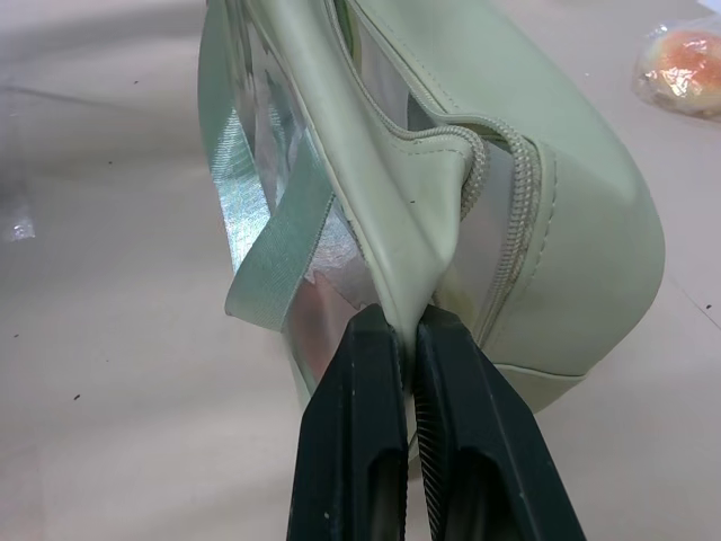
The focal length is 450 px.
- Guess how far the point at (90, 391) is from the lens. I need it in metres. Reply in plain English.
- It's roughly 0.208 meters from the lens.
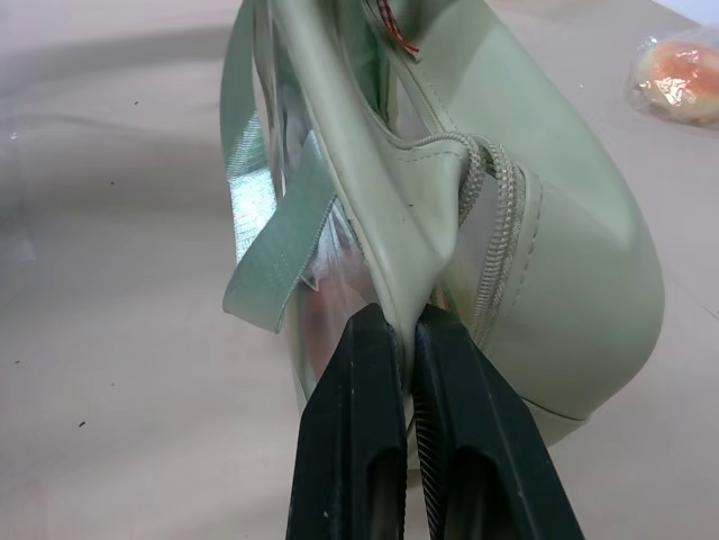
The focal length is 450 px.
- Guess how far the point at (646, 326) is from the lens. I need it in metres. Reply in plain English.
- It's roughly 0.106 meters from the lens.
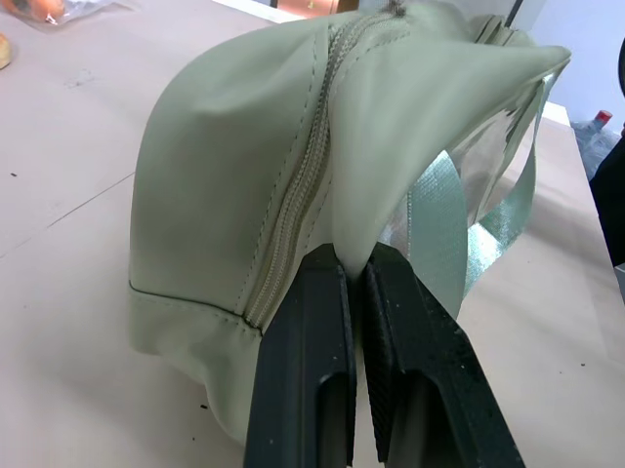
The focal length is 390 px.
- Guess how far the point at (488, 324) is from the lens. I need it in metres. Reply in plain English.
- It's roughly 0.250 meters from the lens.
